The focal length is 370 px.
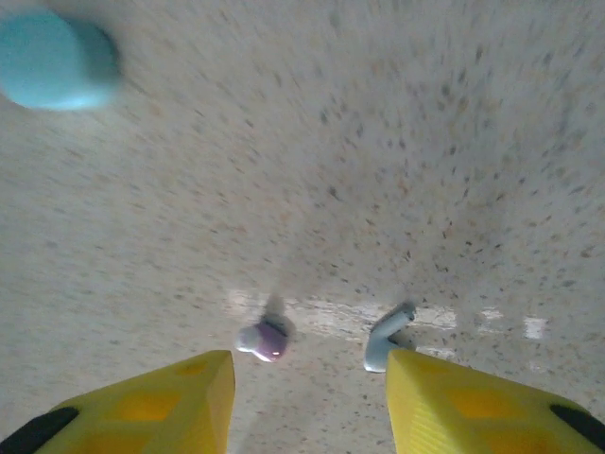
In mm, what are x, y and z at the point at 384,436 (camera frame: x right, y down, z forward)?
(42, 106, 190)

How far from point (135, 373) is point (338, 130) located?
204 millimetres

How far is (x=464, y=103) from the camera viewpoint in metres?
0.136

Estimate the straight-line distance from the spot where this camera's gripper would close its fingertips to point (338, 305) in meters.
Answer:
0.086

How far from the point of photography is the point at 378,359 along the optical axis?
17.4 cm

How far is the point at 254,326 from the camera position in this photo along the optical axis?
0.187 metres

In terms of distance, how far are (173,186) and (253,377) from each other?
0.114 m

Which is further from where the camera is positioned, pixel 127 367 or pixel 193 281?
pixel 127 367

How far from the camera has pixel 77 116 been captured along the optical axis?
198mm

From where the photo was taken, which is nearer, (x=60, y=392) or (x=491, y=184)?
(x=491, y=184)

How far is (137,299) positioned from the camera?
222 millimetres

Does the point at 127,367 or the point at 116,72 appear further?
the point at 127,367

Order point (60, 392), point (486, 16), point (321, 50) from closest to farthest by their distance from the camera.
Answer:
point (486, 16)
point (321, 50)
point (60, 392)

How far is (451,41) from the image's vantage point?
0.431 ft

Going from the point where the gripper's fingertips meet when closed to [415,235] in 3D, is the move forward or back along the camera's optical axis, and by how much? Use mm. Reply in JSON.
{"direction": "forward", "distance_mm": 62}

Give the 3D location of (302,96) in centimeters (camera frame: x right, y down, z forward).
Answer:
(-0.1, -5.6, 15.5)

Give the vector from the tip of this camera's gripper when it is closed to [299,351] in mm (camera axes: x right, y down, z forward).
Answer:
(-4, 28, 99)

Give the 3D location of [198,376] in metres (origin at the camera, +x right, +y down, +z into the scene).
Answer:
(-0.022, 0.030, 0.075)

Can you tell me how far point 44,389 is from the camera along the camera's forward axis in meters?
0.284

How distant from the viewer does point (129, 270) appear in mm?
217

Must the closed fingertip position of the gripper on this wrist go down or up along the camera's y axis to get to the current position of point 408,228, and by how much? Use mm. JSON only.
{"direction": "up", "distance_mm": 36}

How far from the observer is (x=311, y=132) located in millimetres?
158

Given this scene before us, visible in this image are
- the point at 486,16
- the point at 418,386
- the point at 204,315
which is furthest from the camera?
the point at 204,315

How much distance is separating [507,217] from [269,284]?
0.110 meters

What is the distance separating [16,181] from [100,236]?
70 mm

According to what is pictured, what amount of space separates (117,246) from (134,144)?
63 millimetres

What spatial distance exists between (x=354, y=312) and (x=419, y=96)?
0.323ft
